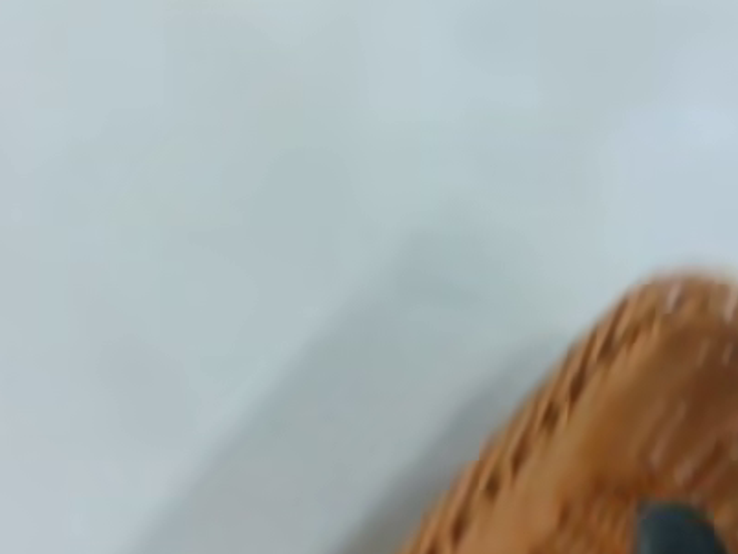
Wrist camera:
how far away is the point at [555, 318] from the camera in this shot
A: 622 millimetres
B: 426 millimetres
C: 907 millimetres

B

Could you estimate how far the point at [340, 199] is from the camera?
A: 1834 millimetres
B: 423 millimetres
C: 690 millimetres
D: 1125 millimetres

B

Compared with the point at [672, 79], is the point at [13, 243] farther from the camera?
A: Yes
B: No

B

